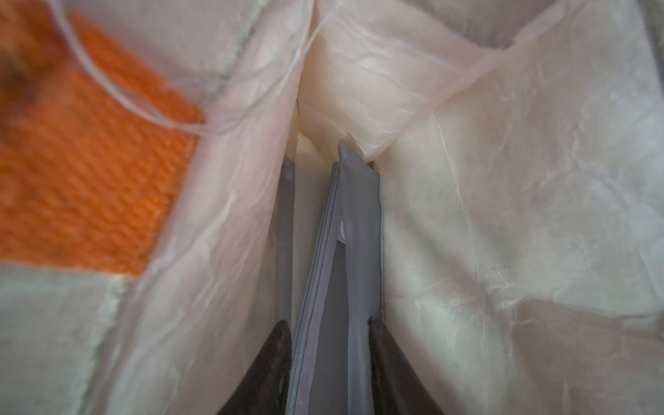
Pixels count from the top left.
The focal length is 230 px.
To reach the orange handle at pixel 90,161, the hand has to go left.
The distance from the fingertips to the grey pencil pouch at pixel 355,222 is 4.3 inches.
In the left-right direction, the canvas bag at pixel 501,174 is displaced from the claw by 4.4 inches to the right.
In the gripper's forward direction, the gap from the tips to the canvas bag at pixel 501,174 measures 3.2 inches.
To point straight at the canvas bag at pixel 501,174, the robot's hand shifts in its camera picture up.
